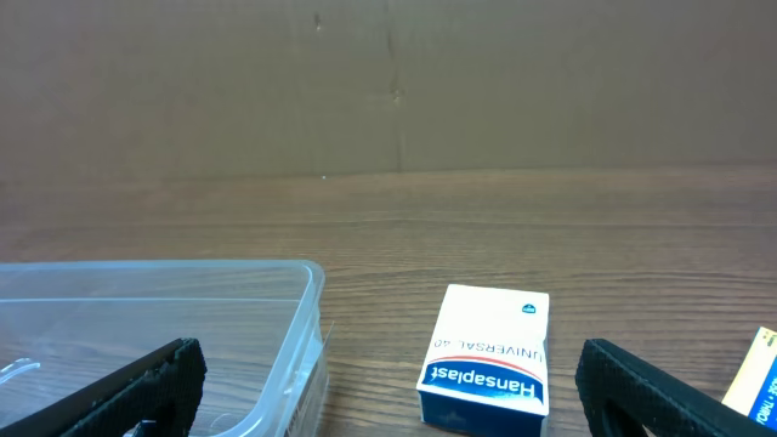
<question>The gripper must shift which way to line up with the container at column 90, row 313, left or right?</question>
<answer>left</answer>
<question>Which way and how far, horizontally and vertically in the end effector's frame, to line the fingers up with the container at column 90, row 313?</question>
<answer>24.3 centimetres left, 13.4 centimetres down</answer>
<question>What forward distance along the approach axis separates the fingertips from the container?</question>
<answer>18.4 centimetres</answer>
